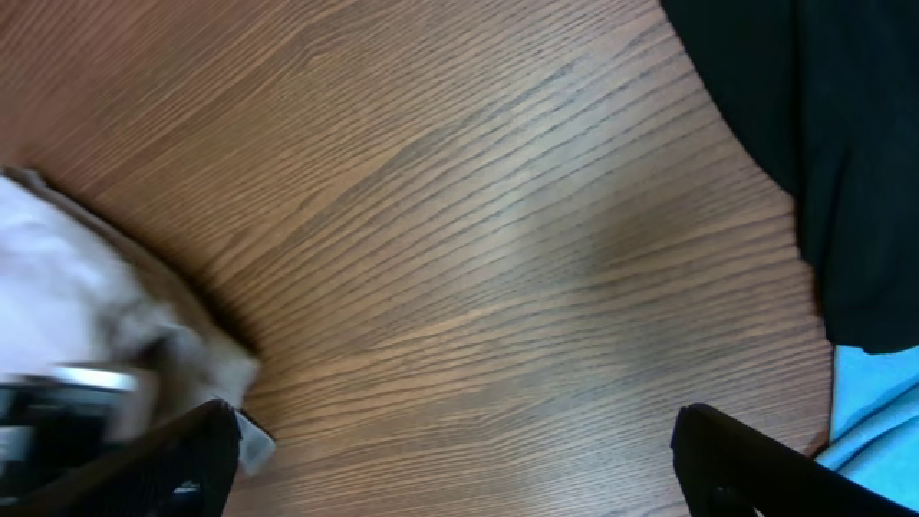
[request] How far must I push the gripper forward so the fingertips line up with the cloth near (96, 303), in cm? No need to be exact. Use a full sentence.
[reply] The approach depth from the fingertips to the cloth near (96, 303) is about 22cm.
[request] How far away along the pointing direction is the black garment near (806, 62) from the gripper fingertips, in cm? No need to be exact. Use a full sentence.
[reply] Looking down the gripper's axis, the fingertips are behind the black garment by 17cm.
[request] What lateral offset separates the cloth near (96, 303) from the gripper's fingertips, in cm? No need to be exact. Use a full sentence.
[reply] The TCP must translate sideways to align with the cloth near (96, 303), by 27cm left.
[request] What planar move lines the claw up with the black garment, no forward motion, in cm? No need to be exact. Use a full sentence.
[reply] For a straight-on approach to the black garment, shift the end effector 17cm right and 6cm up.
